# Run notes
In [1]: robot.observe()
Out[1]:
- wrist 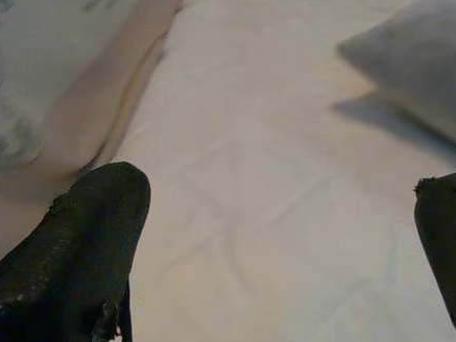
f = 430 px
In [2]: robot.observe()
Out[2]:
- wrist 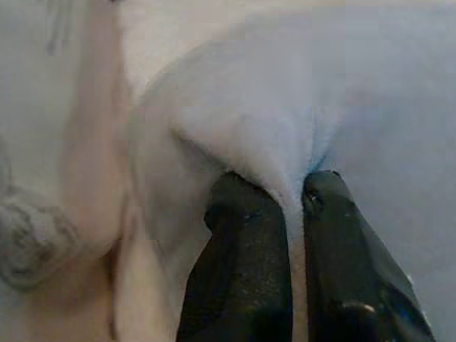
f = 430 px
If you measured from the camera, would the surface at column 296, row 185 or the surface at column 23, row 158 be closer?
the surface at column 296, row 185
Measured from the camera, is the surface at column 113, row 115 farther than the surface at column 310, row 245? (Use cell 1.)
yep
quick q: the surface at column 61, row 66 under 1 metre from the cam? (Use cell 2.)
yep
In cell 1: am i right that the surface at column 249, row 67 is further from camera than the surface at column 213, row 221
yep
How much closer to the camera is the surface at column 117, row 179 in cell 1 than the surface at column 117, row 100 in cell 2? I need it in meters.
0.535 metres
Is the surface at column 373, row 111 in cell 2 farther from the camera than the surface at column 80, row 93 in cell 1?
nope
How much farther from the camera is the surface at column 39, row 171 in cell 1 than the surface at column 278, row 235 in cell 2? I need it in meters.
0.360 metres
